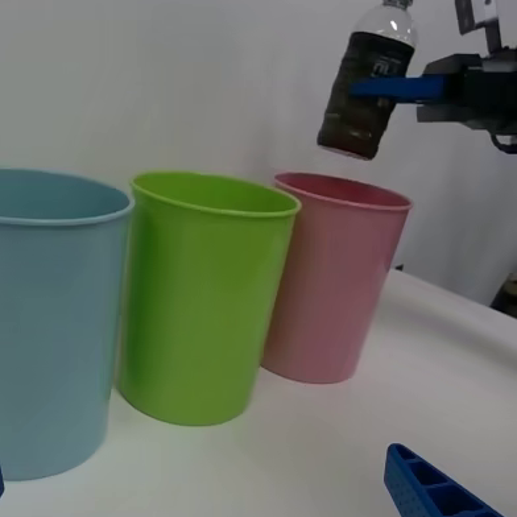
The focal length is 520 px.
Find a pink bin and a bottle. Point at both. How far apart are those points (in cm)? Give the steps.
Pink bin: at (339, 255), depth: about 51.8 cm
Bottle: at (388, 38), depth: about 47.5 cm
Offset across the image: about 19.8 cm
Depth offset = 51.8 - 47.5 = 4.3 cm
Total distance = sqrt(offset across the image^2 + depth offset^2) = sqrt(19.8^2 + 4.3^2) = 20.3 cm
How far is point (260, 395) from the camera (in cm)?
55.5
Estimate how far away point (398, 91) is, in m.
0.456
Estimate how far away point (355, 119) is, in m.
0.492
